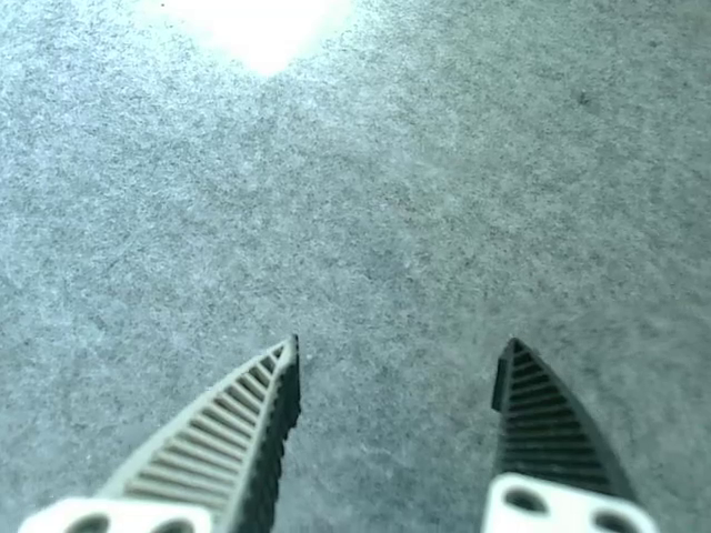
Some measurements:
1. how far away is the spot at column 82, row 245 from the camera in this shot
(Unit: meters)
0.168 m
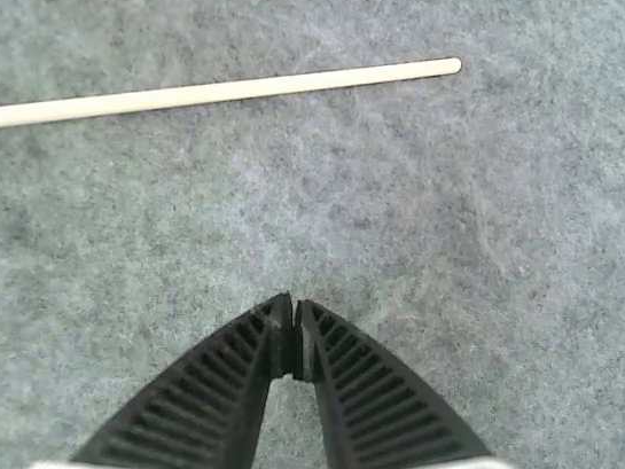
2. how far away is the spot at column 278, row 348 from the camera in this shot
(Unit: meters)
0.122 m
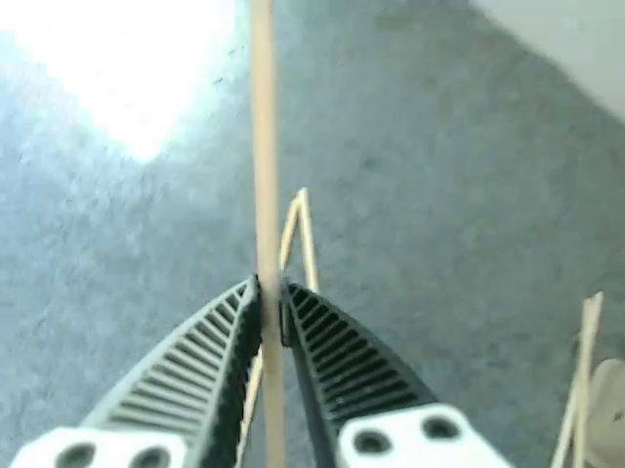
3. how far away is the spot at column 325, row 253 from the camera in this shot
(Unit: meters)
0.279 m
